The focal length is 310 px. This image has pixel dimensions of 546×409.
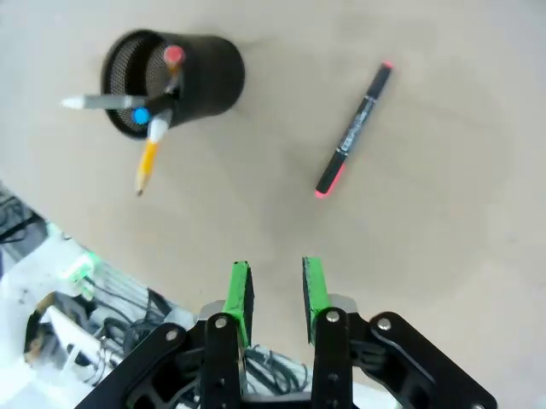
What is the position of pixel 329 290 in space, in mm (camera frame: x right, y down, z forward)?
(62, 86, 331)

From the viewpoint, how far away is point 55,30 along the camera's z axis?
0.992 feet

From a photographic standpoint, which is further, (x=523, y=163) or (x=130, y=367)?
(x=523, y=163)

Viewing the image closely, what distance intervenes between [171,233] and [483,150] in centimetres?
35.3

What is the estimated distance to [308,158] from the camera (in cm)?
27.6

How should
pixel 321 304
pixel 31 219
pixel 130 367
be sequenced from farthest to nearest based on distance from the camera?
pixel 31 219, pixel 321 304, pixel 130 367

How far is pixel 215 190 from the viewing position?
0.323 meters

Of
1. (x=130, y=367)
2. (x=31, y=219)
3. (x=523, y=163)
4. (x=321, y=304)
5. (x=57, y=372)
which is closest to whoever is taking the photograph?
(x=130, y=367)

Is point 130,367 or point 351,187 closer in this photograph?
point 130,367

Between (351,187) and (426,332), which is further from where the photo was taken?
(426,332)

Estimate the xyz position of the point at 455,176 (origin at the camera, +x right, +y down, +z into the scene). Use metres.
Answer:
(0.159, -0.031, 0.236)

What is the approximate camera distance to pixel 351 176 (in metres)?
0.269

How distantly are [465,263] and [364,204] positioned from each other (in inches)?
4.83

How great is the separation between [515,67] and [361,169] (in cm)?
17.1

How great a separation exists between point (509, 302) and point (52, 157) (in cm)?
65.7

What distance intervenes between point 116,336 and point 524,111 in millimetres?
1061

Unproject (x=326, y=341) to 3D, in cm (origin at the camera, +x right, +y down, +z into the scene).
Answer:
(1.7, 4.1, 9.2)

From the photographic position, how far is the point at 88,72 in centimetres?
31.4

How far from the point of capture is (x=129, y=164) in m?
0.349

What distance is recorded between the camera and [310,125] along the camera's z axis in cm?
26.2

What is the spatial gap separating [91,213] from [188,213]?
19.1 centimetres

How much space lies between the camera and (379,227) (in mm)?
281

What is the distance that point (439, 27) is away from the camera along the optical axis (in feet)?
0.623
